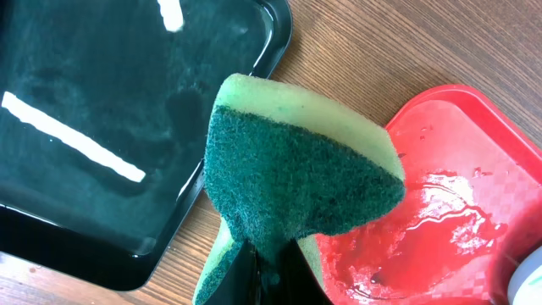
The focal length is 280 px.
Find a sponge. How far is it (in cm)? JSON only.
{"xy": [306, 174], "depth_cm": 7.6}
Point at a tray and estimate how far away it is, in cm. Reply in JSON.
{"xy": [437, 254], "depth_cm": 29.6}
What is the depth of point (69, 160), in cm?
22.9
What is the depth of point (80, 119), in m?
0.217
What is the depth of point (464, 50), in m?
0.220
